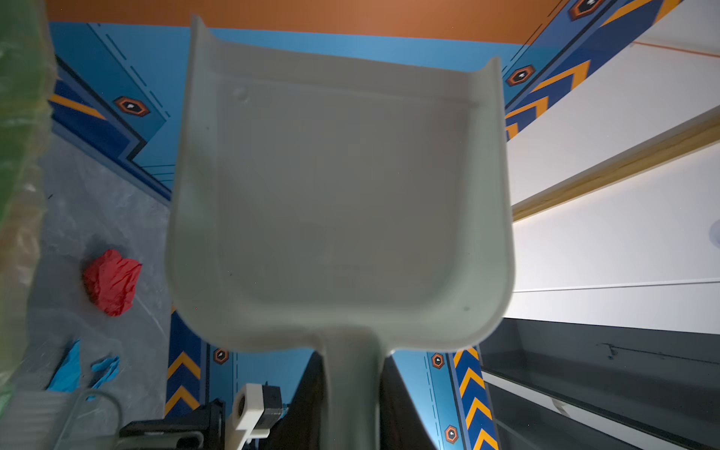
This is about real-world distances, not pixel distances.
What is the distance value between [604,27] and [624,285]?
108.8 cm

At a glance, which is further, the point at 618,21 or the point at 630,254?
the point at 630,254

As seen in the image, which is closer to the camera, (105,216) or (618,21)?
(618,21)

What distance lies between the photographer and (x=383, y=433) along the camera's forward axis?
0.070 m

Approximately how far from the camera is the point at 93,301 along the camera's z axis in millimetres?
442

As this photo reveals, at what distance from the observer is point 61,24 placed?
0.292 metres

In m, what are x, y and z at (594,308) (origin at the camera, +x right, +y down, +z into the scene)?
(1.117, 0.375, 1.152)

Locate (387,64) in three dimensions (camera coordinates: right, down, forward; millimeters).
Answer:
(15, -61, 106)

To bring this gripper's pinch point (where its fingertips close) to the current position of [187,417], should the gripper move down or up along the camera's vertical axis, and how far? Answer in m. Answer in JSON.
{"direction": "down", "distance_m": 0.157}

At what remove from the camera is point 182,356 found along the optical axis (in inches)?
28.83

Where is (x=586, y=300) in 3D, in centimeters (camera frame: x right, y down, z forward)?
(110.5, 35.3, 118.2)

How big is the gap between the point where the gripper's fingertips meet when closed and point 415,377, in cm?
85.9

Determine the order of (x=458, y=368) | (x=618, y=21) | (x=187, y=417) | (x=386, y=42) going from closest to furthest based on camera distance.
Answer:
(x=187, y=417) < (x=386, y=42) < (x=618, y=21) < (x=458, y=368)

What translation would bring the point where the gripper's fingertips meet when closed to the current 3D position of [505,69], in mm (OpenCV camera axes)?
(275, -301, 352)

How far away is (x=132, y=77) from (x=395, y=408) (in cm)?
50.6

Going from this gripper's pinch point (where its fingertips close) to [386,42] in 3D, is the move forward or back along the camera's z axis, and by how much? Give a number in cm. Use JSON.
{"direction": "forward", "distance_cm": 27.2}

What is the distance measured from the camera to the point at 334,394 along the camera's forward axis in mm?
76

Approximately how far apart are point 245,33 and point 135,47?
144 millimetres

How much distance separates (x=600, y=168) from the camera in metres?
0.987

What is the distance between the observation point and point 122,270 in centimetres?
48.6

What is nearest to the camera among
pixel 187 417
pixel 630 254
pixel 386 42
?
pixel 187 417

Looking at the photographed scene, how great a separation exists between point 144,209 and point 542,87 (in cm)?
91.3

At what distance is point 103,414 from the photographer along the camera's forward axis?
0.449 metres

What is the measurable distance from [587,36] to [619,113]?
70.0 cm

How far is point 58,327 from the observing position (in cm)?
37.8

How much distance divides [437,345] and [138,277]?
63.7 centimetres

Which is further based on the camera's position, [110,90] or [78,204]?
[78,204]
